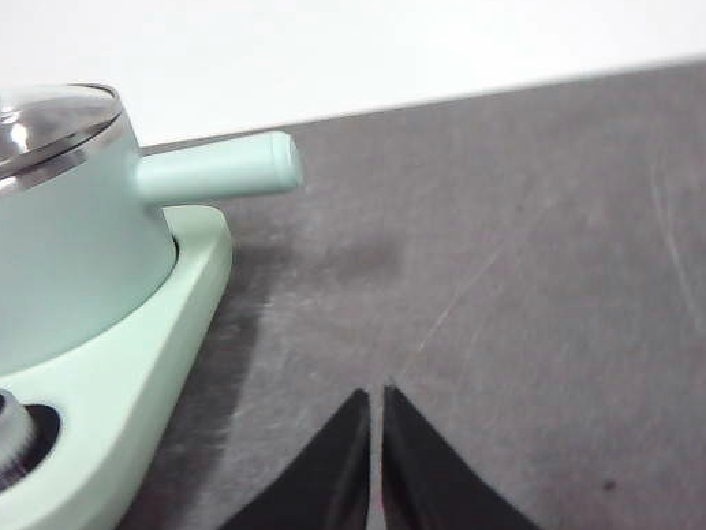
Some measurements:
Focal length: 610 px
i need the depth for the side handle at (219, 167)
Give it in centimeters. 30.6 centimeters.
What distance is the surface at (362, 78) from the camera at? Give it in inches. 27.0 inches.
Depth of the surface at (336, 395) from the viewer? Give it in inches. 12.4 inches.
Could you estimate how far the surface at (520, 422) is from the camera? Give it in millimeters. 276 millimeters.
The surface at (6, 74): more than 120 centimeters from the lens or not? No.
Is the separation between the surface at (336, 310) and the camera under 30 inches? Yes.
